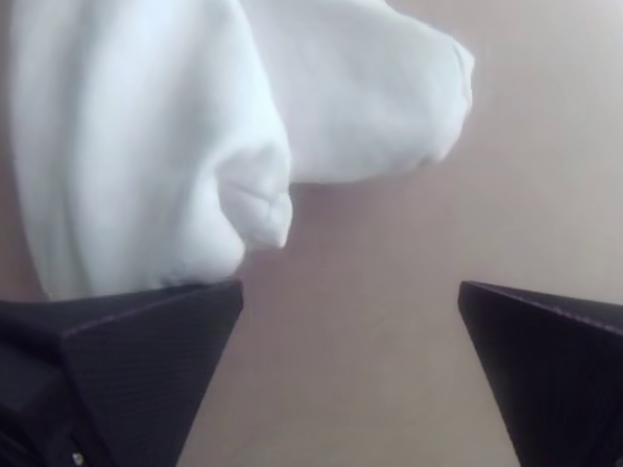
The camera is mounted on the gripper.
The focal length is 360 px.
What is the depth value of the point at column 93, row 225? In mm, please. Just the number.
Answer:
91
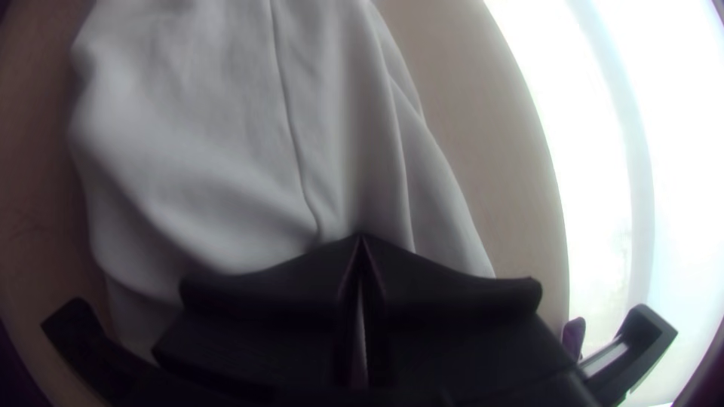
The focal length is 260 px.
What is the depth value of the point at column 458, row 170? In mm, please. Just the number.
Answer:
157
